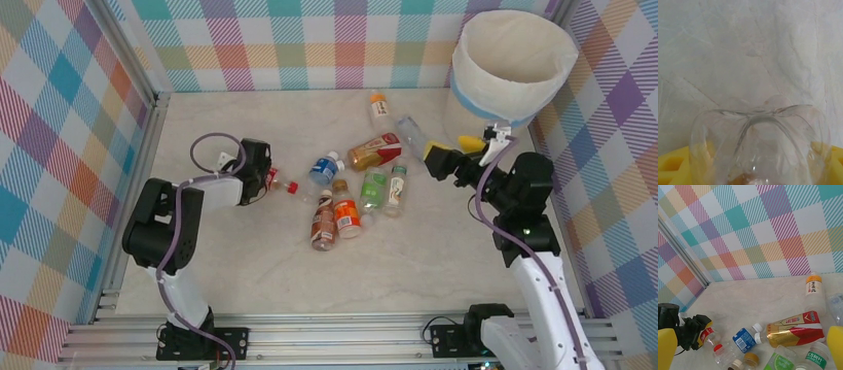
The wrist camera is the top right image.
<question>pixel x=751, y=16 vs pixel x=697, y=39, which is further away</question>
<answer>pixel x=751, y=16</answer>
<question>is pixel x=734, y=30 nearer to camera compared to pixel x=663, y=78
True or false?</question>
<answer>False.</answer>
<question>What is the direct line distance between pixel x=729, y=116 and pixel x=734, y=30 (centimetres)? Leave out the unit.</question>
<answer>6.1</answer>
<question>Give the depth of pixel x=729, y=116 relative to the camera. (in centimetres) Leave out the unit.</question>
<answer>10.2</answer>
